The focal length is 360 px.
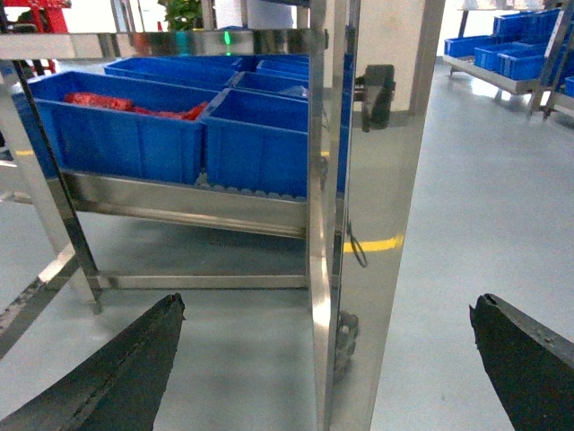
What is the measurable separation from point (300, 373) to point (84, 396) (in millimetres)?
792

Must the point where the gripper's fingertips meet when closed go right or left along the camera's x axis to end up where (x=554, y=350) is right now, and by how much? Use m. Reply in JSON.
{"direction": "right", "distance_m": 0.044}

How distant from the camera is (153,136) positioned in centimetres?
85.6

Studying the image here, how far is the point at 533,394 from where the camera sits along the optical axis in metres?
0.077

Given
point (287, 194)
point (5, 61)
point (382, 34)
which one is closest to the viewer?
point (382, 34)

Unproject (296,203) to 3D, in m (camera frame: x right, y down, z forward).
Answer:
(0.006, -0.049, 0.900)

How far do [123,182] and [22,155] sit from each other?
20.5 centimetres

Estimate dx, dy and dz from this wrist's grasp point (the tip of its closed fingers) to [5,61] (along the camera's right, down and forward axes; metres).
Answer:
(-0.530, -0.316, 0.544)

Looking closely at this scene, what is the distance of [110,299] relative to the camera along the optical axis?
983 mm

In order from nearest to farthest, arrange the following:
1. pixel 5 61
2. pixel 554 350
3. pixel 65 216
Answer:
pixel 554 350
pixel 5 61
pixel 65 216

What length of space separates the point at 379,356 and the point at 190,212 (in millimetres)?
714

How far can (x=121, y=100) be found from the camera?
3.620 ft

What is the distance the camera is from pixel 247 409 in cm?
72.4

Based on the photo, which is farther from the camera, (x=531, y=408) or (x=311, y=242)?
(x=311, y=242)

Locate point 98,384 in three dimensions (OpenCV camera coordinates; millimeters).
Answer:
(-38, 31, 68)

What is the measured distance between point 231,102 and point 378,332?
0.967 metres

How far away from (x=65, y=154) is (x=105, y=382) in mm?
996

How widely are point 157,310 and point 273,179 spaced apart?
850 mm

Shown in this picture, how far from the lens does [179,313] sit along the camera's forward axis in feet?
0.334

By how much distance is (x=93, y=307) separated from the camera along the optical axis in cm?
92.0

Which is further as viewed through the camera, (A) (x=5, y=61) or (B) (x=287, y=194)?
(B) (x=287, y=194)

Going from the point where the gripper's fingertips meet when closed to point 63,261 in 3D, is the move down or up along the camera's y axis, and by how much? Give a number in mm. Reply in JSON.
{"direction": "down", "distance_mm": 64}

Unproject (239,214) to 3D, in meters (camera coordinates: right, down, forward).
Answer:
(-0.139, -0.023, 0.918)

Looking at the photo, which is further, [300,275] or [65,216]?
[300,275]

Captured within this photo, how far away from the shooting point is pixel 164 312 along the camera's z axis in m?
0.092

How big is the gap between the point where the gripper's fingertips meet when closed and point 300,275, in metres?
0.882

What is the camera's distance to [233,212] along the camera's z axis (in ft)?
3.002
